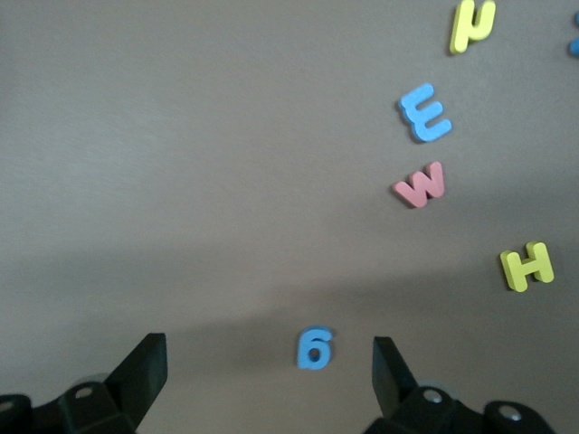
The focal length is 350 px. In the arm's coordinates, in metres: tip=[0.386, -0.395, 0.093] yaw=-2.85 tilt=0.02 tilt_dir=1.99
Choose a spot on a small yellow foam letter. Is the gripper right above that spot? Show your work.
Small yellow foam letter: pixel (465, 32)
Spot straight below the gripper: (278, 288)
Offset right in the picture ≈ 0.130 m
Offset up in the picture ≈ 0.179 m
Picture right, in the arm's axes = (cos(yaw), sin(yaw)) = (cos(-2.85), sin(-2.85)) = (-0.958, -0.287)
Picture up, in the arm's axes = (-sin(yaw), cos(yaw)) = (0.287, -0.958)
Move = offset right × picture right + offset up × picture up = 0.130 × (-0.958, -0.287) + 0.179 × (0.287, -0.958) = (-0.073, -0.209) m
New position = tip + move = (0.386, -0.395) + (-0.073, -0.209) = (0.313, -0.604) m
Distance to move = √((-0.073)² + (-0.209)²) = 0.221 m
Lined up (within 0.02 m)? 0.221 ≥ 0.02, so no
